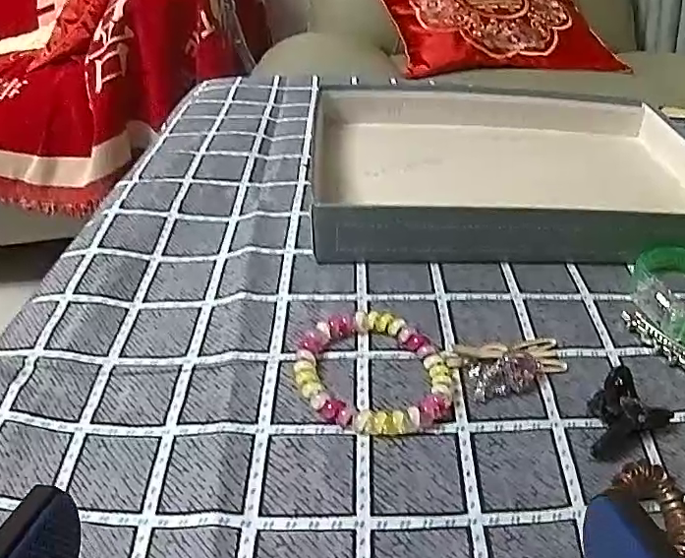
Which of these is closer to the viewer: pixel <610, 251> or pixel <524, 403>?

pixel <524, 403>

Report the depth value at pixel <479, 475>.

210 mm

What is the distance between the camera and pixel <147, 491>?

207 mm

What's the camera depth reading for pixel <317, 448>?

223 mm

